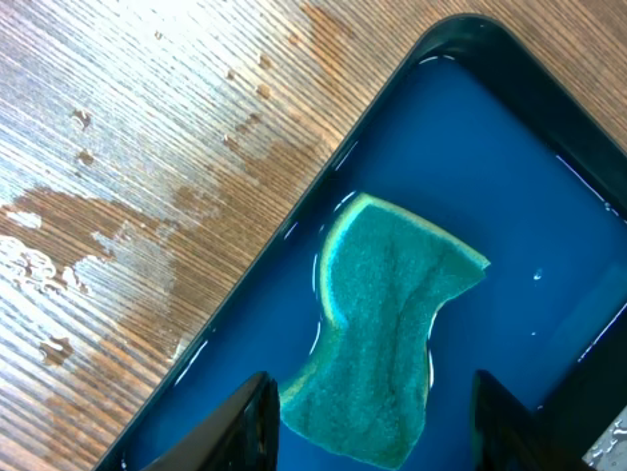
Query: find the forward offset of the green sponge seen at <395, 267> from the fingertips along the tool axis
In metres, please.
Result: Still 0.093 metres.
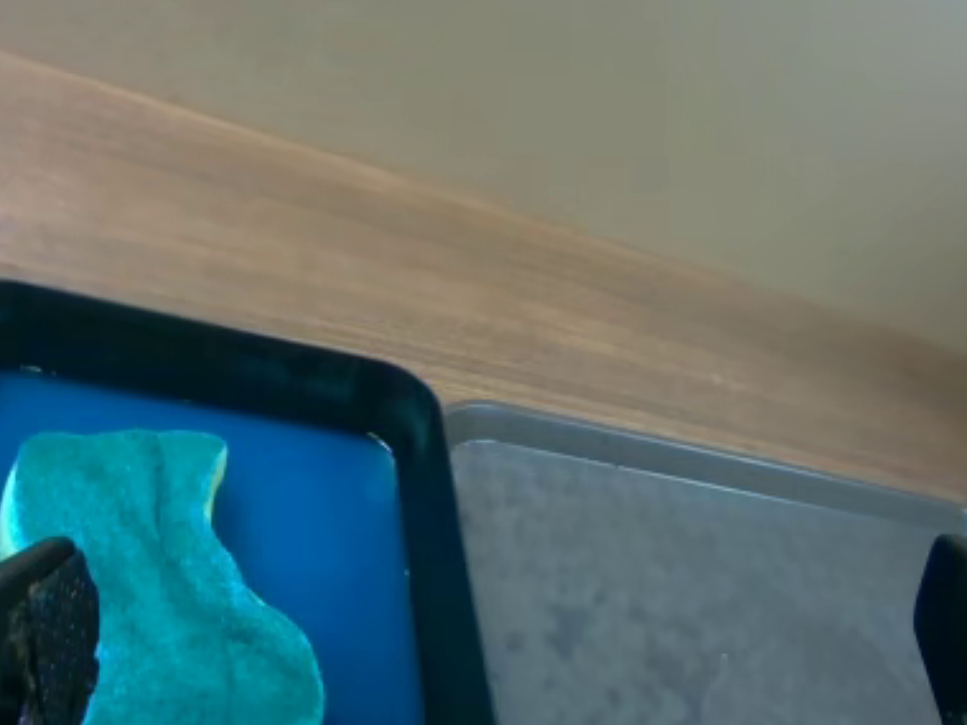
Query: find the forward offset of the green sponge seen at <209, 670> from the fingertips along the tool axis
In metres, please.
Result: Still 0.085 metres.
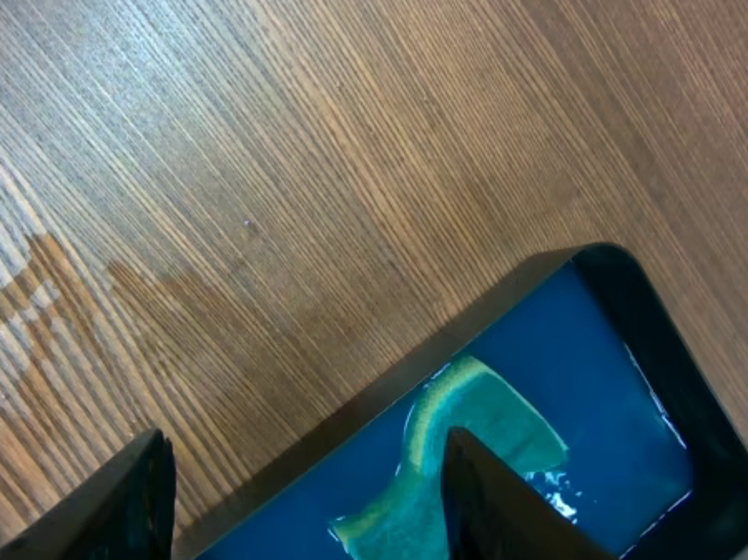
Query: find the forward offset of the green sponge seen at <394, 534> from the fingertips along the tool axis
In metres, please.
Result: Still 0.100 metres.
